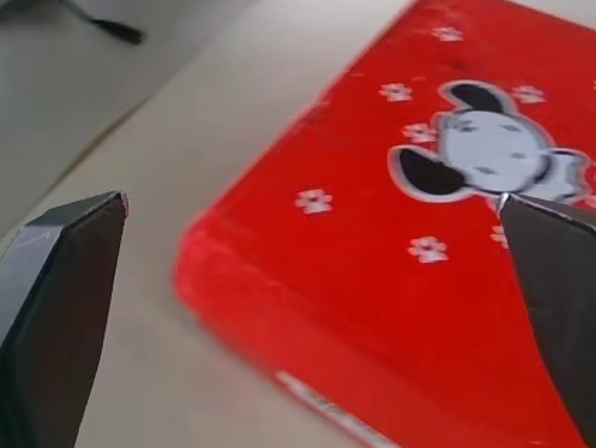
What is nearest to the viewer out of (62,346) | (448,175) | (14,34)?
(62,346)

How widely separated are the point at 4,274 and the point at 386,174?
0.170 meters

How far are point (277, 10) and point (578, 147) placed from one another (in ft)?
0.787

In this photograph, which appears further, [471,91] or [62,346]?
[471,91]

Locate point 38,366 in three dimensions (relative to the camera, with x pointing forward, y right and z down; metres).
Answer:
(0.067, -0.031, 0.017)

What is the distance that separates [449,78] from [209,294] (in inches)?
5.67

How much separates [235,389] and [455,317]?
10.4 cm

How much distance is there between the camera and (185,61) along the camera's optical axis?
1.175 feet

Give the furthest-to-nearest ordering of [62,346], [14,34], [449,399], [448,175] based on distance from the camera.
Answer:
[14,34], [448,175], [449,399], [62,346]

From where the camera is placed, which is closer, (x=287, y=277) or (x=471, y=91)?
(x=287, y=277)

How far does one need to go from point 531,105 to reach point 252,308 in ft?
0.490

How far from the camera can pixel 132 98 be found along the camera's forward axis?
1.109ft

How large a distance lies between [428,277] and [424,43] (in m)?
0.129

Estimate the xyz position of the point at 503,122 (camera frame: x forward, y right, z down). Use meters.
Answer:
(0.238, 0.087, -0.043)

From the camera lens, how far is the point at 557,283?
0.089 m

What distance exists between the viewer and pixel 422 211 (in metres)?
0.212

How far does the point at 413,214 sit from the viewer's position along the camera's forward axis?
21.1cm

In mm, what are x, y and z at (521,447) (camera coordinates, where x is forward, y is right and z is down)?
(167, 64, 64)

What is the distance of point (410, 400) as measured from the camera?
0.593ft

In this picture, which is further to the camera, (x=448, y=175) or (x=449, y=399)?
(x=448, y=175)

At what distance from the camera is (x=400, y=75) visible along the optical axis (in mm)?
255

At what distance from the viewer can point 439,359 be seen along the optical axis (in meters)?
0.182

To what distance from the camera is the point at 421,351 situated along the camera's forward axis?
0.183m
